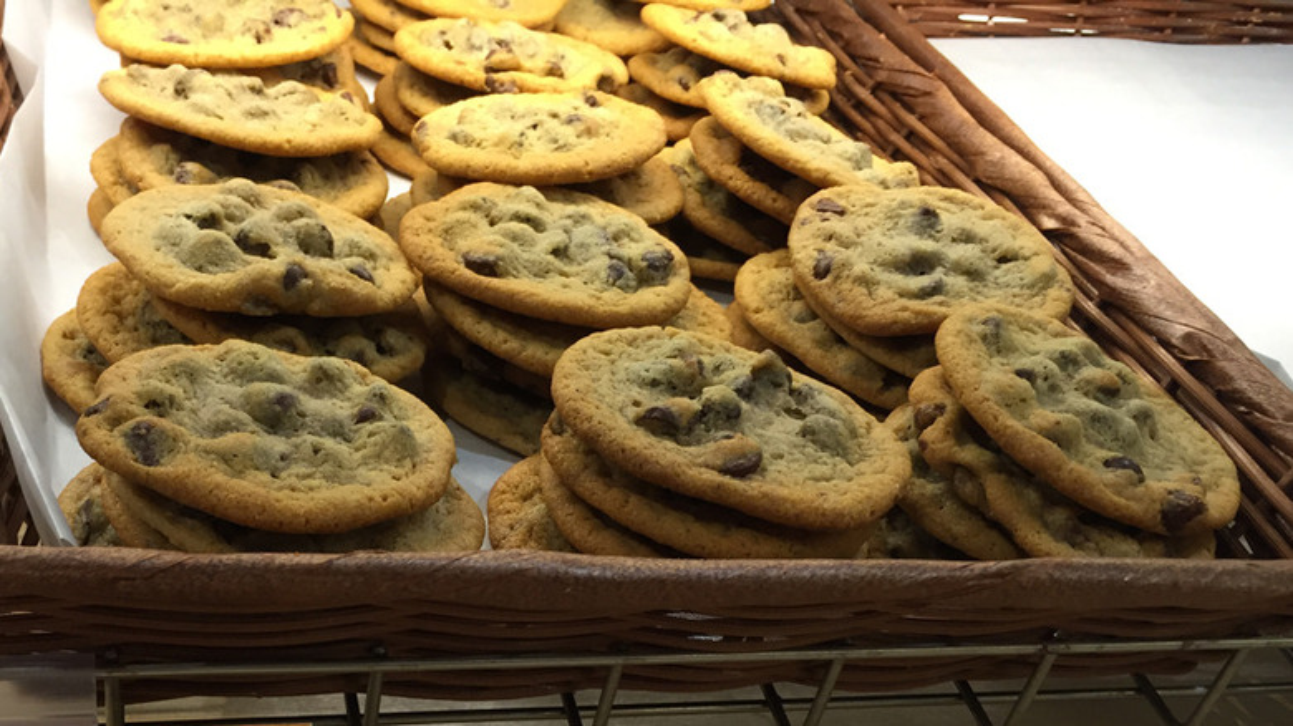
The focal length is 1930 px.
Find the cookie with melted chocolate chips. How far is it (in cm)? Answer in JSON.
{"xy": [728, 426], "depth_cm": 47.2}
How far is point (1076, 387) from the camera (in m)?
0.512
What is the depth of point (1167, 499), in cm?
47.8
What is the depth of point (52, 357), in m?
0.519
